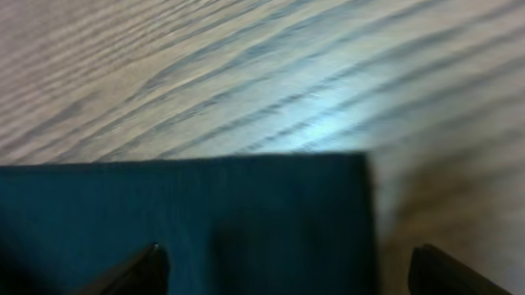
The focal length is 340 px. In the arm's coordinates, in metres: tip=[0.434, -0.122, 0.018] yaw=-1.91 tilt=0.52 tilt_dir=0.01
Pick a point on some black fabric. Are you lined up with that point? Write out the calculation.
Black fabric: pixel (257, 220)
Going straight down, the gripper lands at: (299, 243)
Gap right in the picture ≈ -0.015 m
Gap up in the picture ≈ 0.006 m
Picture right, in the arm's axes = (cos(yaw), sin(yaw)) = (cos(-1.91), sin(-1.91)) = (-0.333, -0.943)
Picture up, in the arm's axes = (-sin(yaw), cos(yaw)) = (0.943, -0.333)
Move = gap right · picture right + gap up · picture up = -0.015 · (-0.333, -0.943) + 0.006 · (0.943, -0.333) = (0.011, 0.012) m
New position = tip + move = (0.434, -0.122) + (0.011, 0.012) = (0.445, -0.110) m
Length of the move = √(0.011² + 0.012²) = 0.016 m
Lined up (within 0.02 m)? 0.016 < 0.02, so yes
